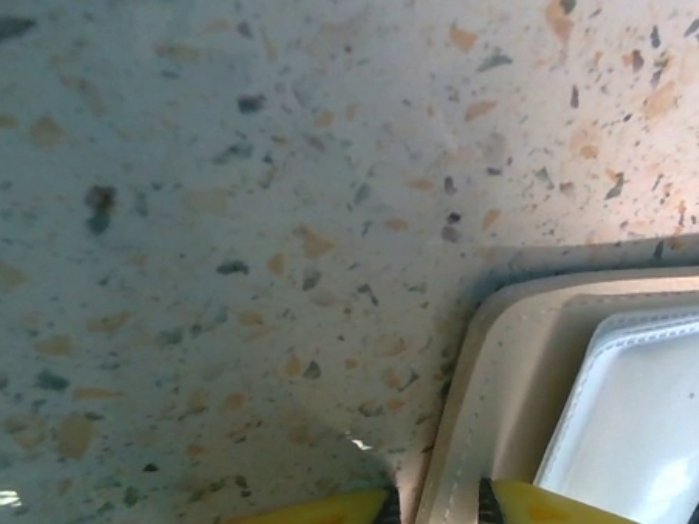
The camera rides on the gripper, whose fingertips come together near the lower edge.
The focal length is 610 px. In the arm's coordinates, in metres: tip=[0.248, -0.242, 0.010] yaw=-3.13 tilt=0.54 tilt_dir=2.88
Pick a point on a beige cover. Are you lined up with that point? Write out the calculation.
Beige cover: pixel (527, 338)
Going straight down, the gripper lands at: (434, 509)
Gap right in the picture ~ 0.013 m
Gap up in the picture ~ 0.030 m
Picture right, in the arm's axes = (cos(yaw), sin(yaw)) = (cos(-3.13), sin(-3.13)) = (-1.000, -0.012)
Picture up, in the arm's axes = (-sin(yaw), cos(yaw)) = (0.012, -1.000)
Move = gap right * picture right + gap up * picture up = 0.013 * (-1.000, -0.012) + 0.030 * (0.012, -1.000) = (-0.013, -0.030) m
New position = tip + move = (0.248, -0.242) + (-0.013, -0.030) = (0.235, -0.272) m
Distance to move = sqrt((-0.013)**2 + (-0.030)**2) = 0.033 m
Lined up (within 0.02 m)? 0.033 >= 0.02, so no
